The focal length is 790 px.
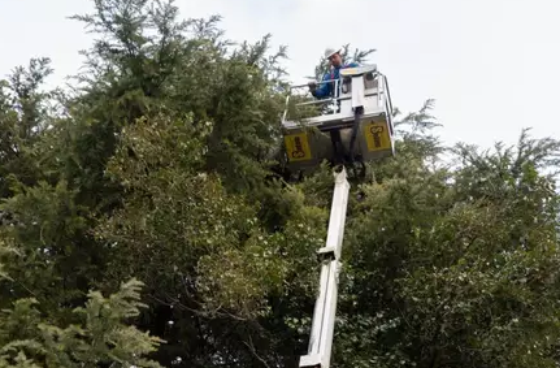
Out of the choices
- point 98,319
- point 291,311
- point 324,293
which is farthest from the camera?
point 291,311

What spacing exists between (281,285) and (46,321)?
127 inches

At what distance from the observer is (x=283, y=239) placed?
11810 mm

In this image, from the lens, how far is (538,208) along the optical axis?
42.2ft

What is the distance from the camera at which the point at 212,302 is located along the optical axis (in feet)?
35.5

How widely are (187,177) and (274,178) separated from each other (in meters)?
2.89

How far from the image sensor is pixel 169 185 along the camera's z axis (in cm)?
1104

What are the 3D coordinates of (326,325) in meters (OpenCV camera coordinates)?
(0.58, 1.76, 9.86)

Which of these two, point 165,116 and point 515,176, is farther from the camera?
point 515,176

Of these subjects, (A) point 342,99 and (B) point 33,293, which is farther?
(A) point 342,99

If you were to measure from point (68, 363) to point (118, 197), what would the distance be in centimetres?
468

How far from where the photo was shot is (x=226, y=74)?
12072 mm

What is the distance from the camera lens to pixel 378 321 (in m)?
12.1

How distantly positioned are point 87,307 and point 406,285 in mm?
6147

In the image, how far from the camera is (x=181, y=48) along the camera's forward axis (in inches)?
481

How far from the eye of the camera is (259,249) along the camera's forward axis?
1117 cm

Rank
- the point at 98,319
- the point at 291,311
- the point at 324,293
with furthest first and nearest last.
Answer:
the point at 291,311 > the point at 324,293 > the point at 98,319

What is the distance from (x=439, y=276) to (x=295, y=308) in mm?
2242

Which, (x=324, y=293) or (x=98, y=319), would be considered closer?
(x=98, y=319)

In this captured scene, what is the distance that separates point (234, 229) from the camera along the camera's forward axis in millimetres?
11532

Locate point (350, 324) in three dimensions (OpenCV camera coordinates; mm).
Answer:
(1051, 2103, 11902)

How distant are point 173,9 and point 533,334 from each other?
7.36 meters

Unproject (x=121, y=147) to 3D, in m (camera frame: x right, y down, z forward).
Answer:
(-2.31, -0.53, 11.50)
